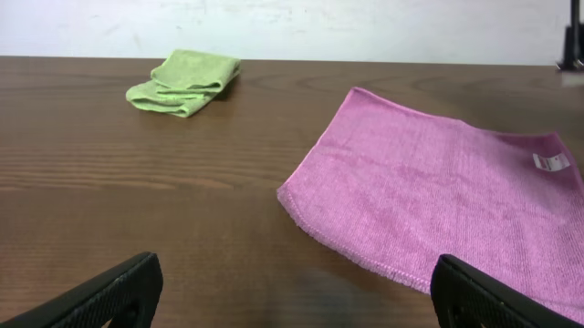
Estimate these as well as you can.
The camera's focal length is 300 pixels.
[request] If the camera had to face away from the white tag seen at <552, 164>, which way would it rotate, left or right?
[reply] left
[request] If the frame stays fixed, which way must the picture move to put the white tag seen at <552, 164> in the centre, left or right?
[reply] left
